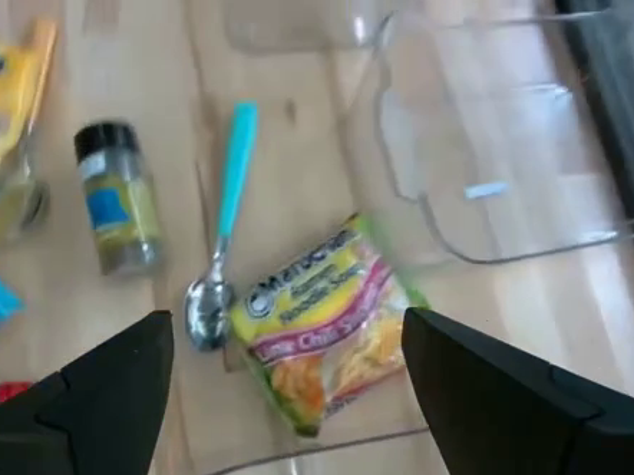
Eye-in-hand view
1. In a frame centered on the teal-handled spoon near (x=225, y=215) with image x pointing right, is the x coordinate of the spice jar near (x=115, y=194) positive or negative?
negative
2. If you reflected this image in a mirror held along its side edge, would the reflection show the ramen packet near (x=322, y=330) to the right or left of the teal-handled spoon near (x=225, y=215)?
left
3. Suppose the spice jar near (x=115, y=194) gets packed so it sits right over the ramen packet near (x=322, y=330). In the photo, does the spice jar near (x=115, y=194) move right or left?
right
